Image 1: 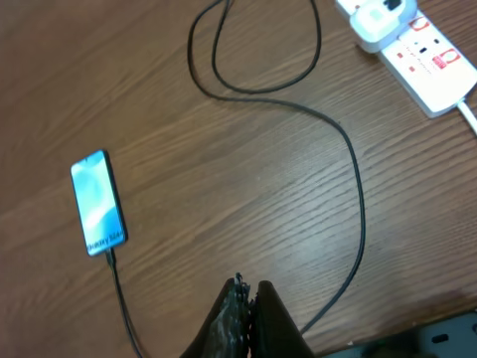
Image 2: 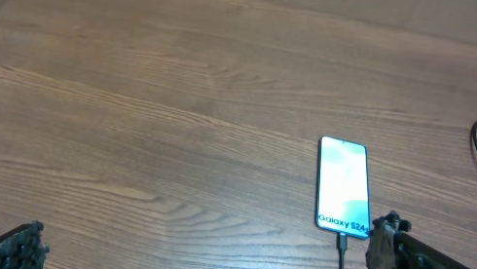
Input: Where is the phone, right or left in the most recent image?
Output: right
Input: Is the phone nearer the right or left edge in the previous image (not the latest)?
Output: left
